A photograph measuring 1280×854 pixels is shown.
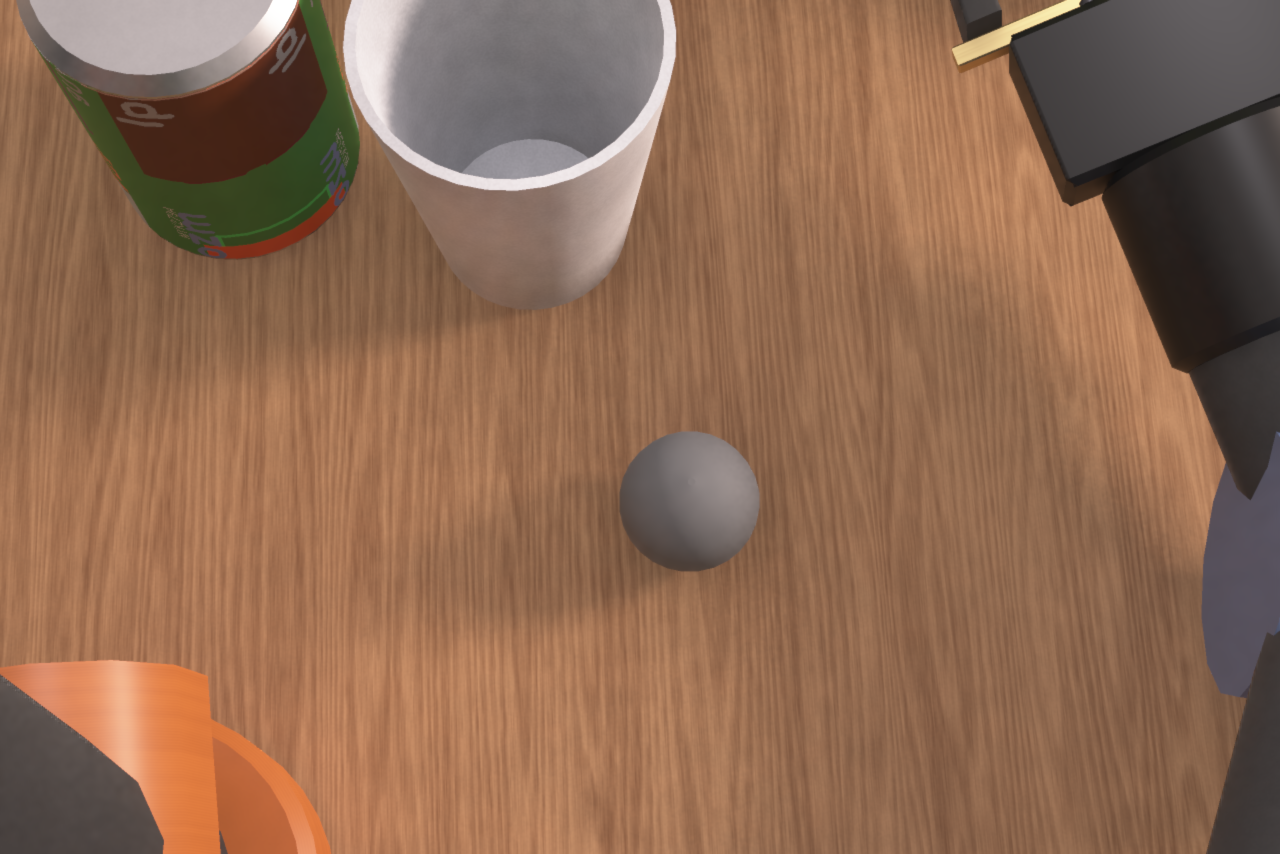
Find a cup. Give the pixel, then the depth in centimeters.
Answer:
[516,124], 55.6 centimeters

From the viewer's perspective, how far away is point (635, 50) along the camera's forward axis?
0.490 m

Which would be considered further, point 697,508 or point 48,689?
point 697,508

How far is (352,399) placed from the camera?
1.775 ft

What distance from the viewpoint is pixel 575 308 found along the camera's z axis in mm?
551

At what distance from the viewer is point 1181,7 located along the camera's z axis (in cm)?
48.3

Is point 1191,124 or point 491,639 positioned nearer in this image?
point 1191,124

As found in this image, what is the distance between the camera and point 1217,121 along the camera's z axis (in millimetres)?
466

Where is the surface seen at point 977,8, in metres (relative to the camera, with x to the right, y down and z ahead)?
(0.091, -0.113, 0.490)

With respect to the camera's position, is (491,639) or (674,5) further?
(674,5)

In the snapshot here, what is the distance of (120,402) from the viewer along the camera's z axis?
54.0 centimetres

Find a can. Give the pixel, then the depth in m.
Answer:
(209, 113), 0.466 m

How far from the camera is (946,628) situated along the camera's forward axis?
0.520 m

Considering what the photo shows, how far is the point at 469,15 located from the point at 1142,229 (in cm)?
19.2

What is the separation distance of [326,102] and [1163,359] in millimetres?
259

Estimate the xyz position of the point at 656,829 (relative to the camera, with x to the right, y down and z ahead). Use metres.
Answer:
(0.005, 0.112, 0.502)

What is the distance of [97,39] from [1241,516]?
1.057 feet

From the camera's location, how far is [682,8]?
58.3cm

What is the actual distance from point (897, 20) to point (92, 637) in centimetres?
31.2
